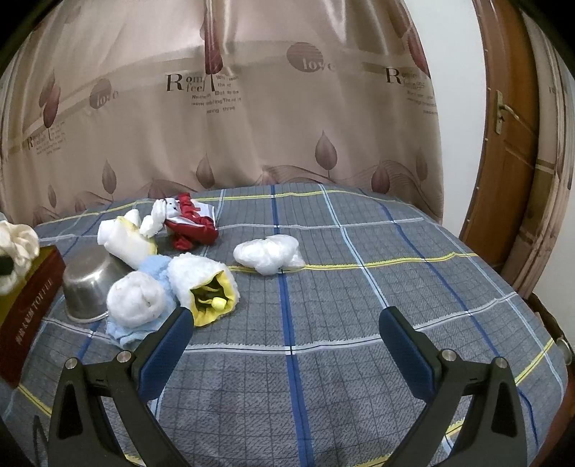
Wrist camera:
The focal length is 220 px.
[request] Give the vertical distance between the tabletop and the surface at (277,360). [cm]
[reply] 0.0 cm
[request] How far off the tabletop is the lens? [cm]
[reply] 15.7 cm
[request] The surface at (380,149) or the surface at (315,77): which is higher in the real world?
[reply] the surface at (315,77)
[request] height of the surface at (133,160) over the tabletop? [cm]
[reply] 11.3 cm
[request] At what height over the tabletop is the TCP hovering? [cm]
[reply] 6.0 cm
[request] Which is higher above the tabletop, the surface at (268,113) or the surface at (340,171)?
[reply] the surface at (268,113)
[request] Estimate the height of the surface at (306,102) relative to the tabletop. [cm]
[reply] 21.0 cm
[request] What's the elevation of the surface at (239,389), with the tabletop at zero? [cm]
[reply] 0.0 cm
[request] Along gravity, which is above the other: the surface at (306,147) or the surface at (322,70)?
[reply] the surface at (322,70)
